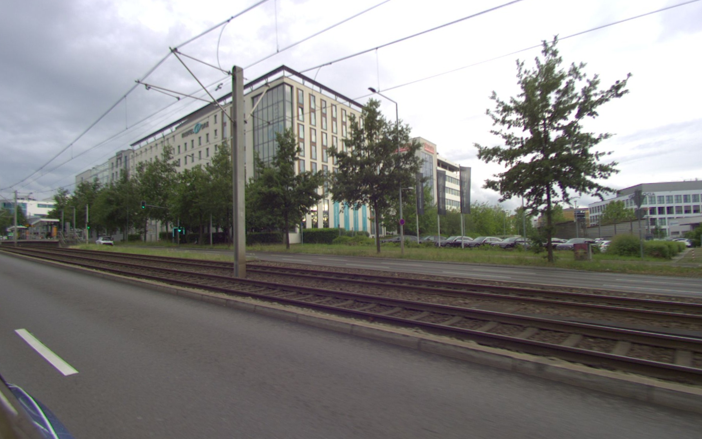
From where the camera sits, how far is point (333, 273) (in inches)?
558

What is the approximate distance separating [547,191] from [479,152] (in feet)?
15.1

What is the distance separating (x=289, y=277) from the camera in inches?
531

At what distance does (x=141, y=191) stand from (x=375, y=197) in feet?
145

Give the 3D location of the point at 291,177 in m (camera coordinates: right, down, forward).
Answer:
(-5.96, -4.14, 39.41)

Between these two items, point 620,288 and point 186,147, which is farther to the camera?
point 186,147

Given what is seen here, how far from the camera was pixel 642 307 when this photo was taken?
800cm

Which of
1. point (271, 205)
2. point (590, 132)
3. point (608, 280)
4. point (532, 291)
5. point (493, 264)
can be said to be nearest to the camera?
point (532, 291)

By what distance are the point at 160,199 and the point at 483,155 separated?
2389 inches

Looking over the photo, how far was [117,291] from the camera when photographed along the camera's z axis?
994 cm

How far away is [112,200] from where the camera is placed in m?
76.3

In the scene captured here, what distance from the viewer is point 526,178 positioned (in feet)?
66.4

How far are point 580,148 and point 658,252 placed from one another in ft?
61.7

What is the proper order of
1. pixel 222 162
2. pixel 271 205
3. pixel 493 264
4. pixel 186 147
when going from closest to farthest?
pixel 493 264 < pixel 271 205 < pixel 222 162 < pixel 186 147

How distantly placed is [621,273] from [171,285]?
18711mm

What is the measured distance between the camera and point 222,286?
11707 mm

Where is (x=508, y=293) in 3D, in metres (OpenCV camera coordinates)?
(4.04, 1.86, 10.00)

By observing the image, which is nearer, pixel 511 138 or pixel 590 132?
pixel 590 132

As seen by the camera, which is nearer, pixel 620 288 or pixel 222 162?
pixel 620 288

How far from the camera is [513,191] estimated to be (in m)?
22.5

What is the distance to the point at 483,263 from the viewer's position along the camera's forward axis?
895 inches

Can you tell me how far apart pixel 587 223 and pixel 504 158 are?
60785mm

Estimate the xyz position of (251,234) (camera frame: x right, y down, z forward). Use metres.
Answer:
(-13.34, 1.98, 52.68)
